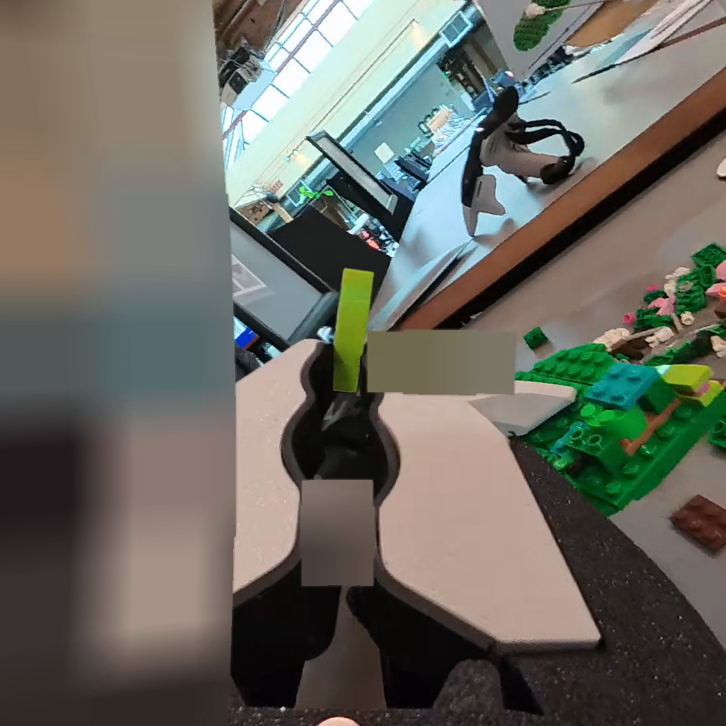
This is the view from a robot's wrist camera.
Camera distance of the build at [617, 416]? 16.0 cm.
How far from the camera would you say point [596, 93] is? 97.9 cm.
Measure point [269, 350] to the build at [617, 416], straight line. 101.1 cm.
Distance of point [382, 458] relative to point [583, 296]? 41.7 cm.
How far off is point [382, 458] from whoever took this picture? 9.3 cm.
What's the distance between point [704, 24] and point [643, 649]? 95.4 cm.
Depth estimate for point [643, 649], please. 6.2 cm.
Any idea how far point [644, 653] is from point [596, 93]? 111.8 cm.
